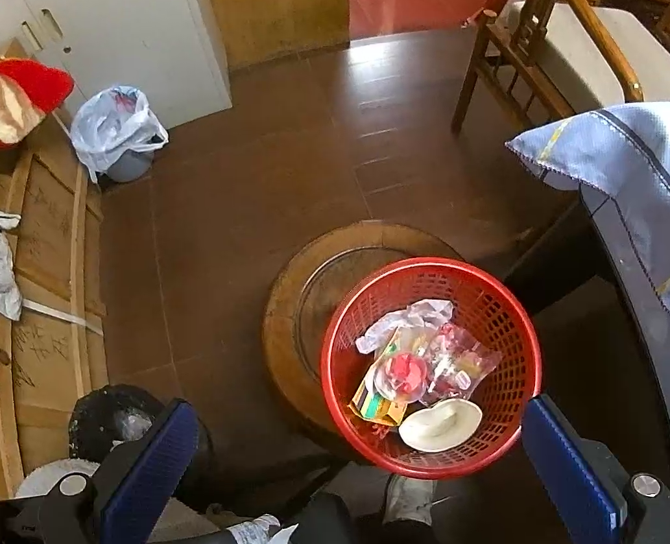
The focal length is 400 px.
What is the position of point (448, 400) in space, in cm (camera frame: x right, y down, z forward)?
(11.9, 13.6, 39.5)

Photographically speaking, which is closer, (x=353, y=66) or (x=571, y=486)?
(x=571, y=486)

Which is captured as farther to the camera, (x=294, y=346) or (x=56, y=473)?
(x=294, y=346)

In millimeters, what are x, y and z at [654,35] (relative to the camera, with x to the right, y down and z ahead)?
(871, -680, 692)

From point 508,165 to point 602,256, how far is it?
85.5 cm

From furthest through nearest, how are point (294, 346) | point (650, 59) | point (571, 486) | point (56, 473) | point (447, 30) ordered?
point (447, 30), point (650, 59), point (294, 346), point (56, 473), point (571, 486)

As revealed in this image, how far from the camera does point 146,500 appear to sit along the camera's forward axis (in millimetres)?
74

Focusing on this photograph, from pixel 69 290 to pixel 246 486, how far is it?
0.638m

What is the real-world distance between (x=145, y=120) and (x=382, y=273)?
923 millimetres

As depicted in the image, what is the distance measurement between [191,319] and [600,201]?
0.933 meters

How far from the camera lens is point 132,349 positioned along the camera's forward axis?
95.5 cm

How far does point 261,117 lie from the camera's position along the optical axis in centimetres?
124.5

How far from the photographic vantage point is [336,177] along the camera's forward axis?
112.5 centimetres

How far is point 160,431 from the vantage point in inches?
3.48

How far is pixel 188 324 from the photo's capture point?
97.3 cm

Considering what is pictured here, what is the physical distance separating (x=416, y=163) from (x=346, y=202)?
249mm

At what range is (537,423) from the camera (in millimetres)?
95

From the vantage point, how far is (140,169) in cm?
112.8

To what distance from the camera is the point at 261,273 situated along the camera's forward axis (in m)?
1.017

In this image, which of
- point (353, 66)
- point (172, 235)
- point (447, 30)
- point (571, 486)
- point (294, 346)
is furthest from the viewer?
point (447, 30)

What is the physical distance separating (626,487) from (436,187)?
1101mm

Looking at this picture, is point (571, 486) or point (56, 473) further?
point (56, 473)

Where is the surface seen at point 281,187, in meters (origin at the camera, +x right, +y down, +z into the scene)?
(-0.155, -0.243, 1.120)
